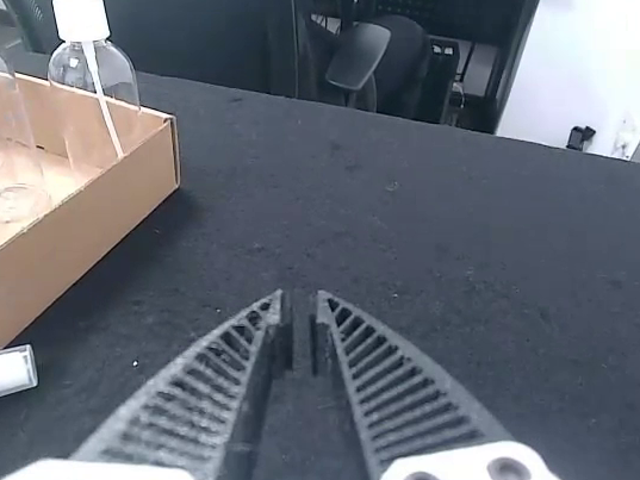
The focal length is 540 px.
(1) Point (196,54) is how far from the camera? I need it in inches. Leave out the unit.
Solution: 23.7
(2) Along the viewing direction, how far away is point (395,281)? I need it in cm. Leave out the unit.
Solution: 28.2
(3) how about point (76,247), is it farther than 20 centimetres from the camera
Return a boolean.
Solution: True
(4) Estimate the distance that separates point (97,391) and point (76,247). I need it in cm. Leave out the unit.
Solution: 7.2
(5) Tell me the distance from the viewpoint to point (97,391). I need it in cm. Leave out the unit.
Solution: 22.7
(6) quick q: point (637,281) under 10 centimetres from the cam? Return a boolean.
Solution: False
